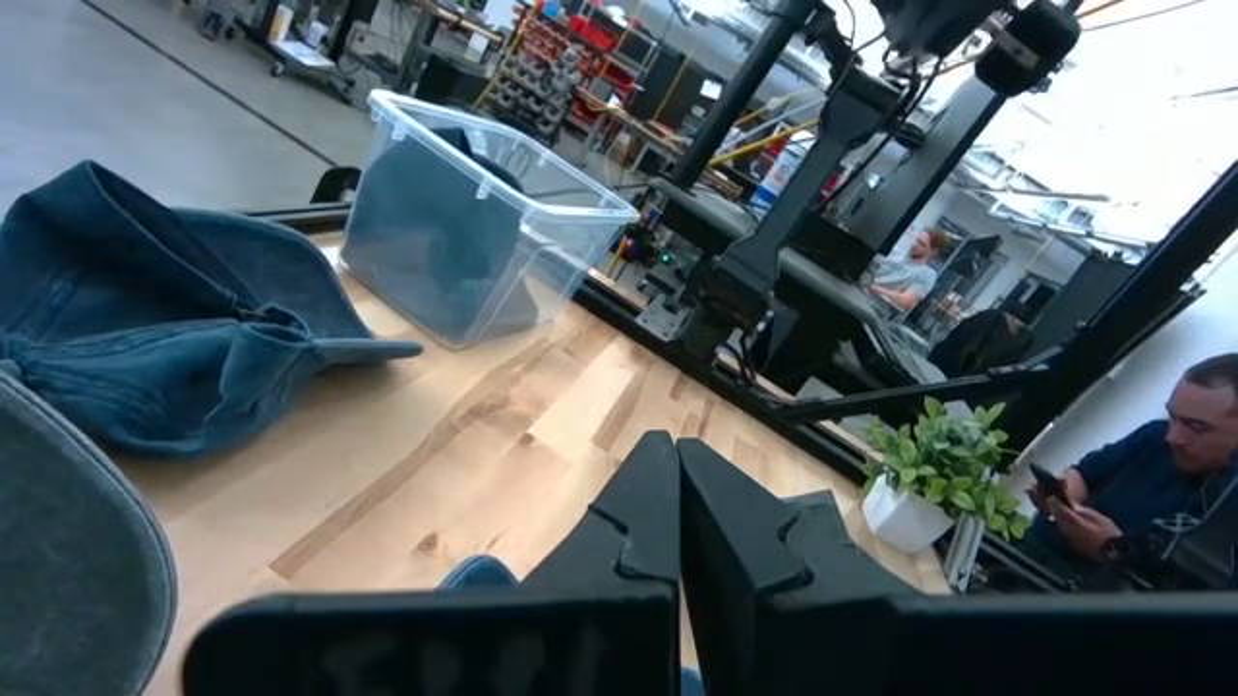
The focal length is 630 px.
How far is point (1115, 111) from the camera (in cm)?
334.9
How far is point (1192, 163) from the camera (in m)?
3.21
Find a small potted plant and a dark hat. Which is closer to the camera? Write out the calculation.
Small potted plant: pixel (935, 476), depth ≈ 57.6 cm
Dark hat: pixel (178, 316), depth ≈ 37.3 cm
Depths: 37.3 < 57.6
Closer: dark hat
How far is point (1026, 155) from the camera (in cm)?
356.4
